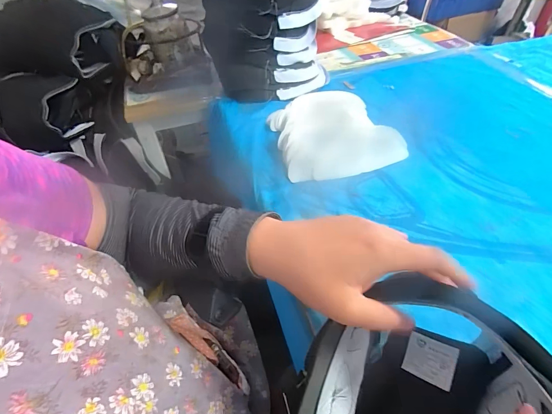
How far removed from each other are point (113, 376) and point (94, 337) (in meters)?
0.030

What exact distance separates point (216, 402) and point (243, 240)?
18.1cm

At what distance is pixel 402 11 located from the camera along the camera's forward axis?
113.6 cm

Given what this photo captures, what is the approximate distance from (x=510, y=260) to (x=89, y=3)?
3.355 feet

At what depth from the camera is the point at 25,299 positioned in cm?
19.0

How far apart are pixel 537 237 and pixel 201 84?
75.6cm

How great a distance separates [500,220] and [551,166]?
208 millimetres

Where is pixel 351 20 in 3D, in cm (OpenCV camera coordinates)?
(25.8, -63.9, 107.6)

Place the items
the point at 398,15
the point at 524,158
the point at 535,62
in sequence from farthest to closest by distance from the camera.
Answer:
the point at 398,15 → the point at 535,62 → the point at 524,158

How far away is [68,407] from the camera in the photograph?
0.188m

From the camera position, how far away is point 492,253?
0.435m

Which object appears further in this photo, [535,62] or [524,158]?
[535,62]

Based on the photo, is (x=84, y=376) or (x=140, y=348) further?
(x=140, y=348)

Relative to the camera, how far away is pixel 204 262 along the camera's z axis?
0.308 m

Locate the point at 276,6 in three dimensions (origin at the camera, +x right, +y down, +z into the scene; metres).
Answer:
(0.000, -0.394, 0.617)

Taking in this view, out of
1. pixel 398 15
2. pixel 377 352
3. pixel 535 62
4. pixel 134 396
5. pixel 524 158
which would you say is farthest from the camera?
pixel 398 15

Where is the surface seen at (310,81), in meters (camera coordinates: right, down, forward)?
(0.085, -0.306, 0.768)

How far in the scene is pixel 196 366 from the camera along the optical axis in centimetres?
30.9

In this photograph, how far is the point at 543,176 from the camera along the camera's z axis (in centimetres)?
54.7

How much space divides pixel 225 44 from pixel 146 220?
1.579 ft

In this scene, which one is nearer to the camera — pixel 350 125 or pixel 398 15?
pixel 350 125

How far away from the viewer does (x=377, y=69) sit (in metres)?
0.840

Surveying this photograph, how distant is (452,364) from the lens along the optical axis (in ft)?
0.908
